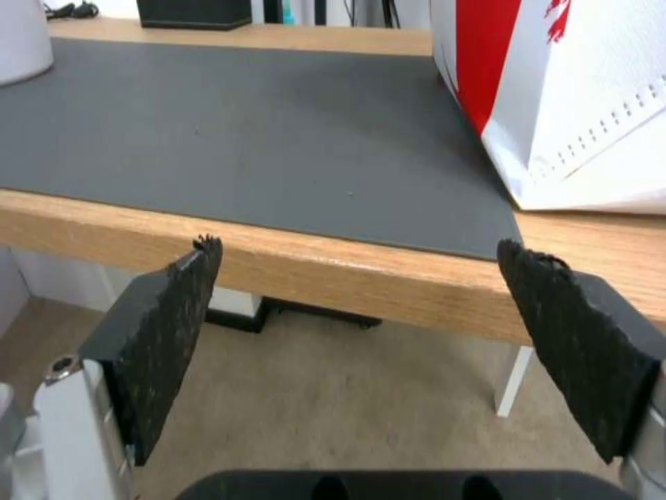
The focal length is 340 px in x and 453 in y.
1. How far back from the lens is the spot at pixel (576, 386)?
0.090 meters
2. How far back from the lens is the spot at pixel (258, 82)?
0.416 meters
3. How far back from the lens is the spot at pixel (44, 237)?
0.228 meters
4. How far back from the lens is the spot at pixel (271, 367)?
1.122 meters
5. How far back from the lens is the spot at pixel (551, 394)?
1.085 meters
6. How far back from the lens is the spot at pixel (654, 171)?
0.177 meters
